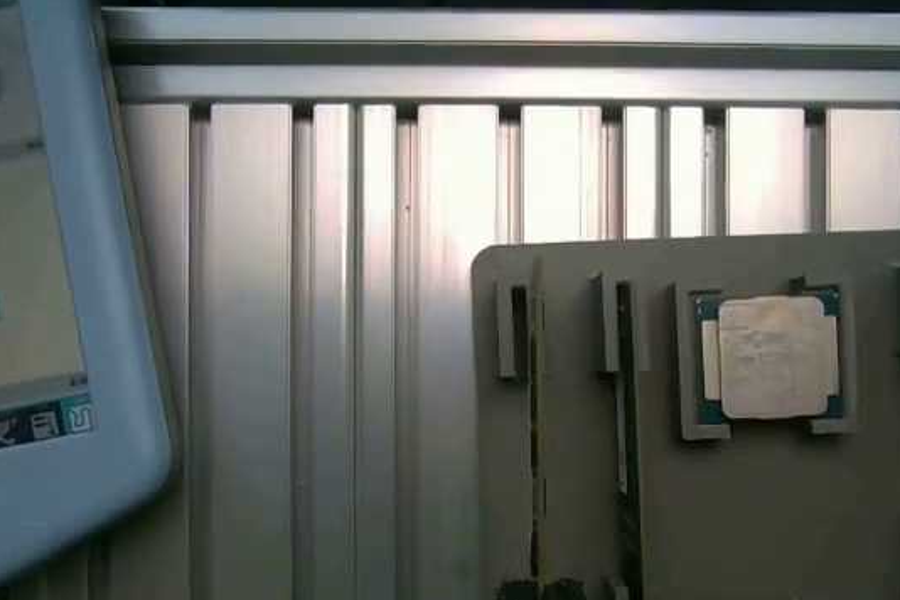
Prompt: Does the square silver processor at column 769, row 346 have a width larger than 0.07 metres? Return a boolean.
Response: false

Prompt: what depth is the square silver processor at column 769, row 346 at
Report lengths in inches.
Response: It's 9.2 inches away.

